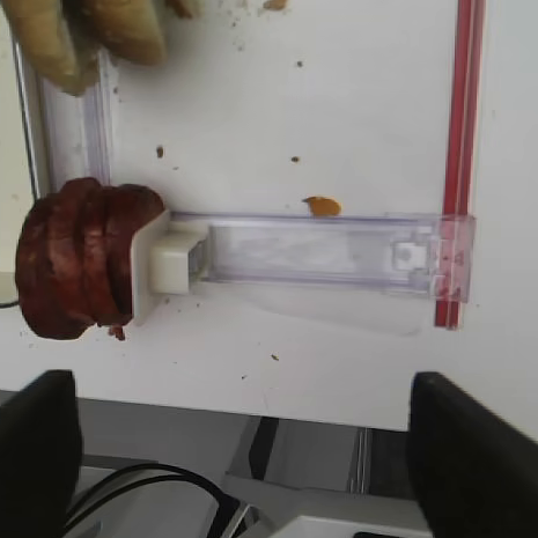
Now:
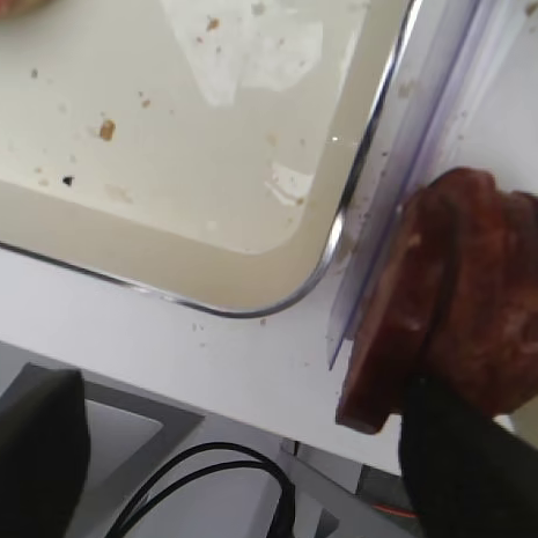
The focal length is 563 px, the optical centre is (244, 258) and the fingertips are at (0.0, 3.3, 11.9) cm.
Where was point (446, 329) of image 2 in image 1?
[48, 256]
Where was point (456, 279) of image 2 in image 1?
[49, 230]
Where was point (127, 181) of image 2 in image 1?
out of view
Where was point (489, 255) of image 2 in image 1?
[65, 213]
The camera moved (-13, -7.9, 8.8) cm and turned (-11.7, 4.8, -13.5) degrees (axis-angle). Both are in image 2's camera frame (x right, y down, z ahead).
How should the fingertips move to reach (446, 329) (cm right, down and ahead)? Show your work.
Match in image 1: (48, 256)
Lens distortion: small
Corrected for the turn = (48, 256) rotated by (11.7, -4.8, 13.5) degrees = (7, 83)
Parallax in x = 7 - 446 = -439 px
Pixels from centre = 7 - 244 = -237 px
Depth = (focal length * move right - pixels from centre * move ahead) / parallax = (563 * (-13) - (-237) * 8.8) / (-439) = (-7319 - (-2085.6)) / (-439) = -5233.4 / (-439) = 11.9 cm
Right of the camera = (x - centre x) * depth / focal length = (446 - 244) * 11.9 / 563 = 4.3 cm
Down from the camera = (y - centre y) * depth / focal length = (329 - 258) * 11.9 / 563 = 1.5 cm
From the fingertips = (right, down, depth) - fingertips = (4.3, 1.5, 11.9) - (0.0, 3.3, 11.9) = (4.3, -1.8, 0.0) cm
Between the fingers? maybe
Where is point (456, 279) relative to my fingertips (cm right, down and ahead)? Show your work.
Match in image 1: (49, 230)
Lens distortion: small
Corrected for the turn = (49, 230) rotated by (11.7, -4.8, 13.5) degrees = (13, 55)
Parallax in x = 13 - 456 = -443 px
Pixels from centre = 13 - 244 = -231 px
Depth = (focal length * move right - pixels from centre * move ahead) / parallax = (563 * (-13) - (-231) * 8.8) / (-443) = (-7319 - (-2032.8)) / (-443) = -5286.2 / (-443) = 11.9 cm
Right of the camera = (x - centre x) * depth / focal length = (456 - 244) * 11.9 / 563 = 4.5 cm
Down from the camera = (y - centre y) * depth / focal length = (279 - 258) * 11.9 / 563 = 0.4 cm
From the fingertips = (right, down, depth) - fingertips = (4.5, 0.4, 11.9) - (0.0, 3.3, 11.9) = (4.5, -2.9, 0.0) cm
Between the fingers? no
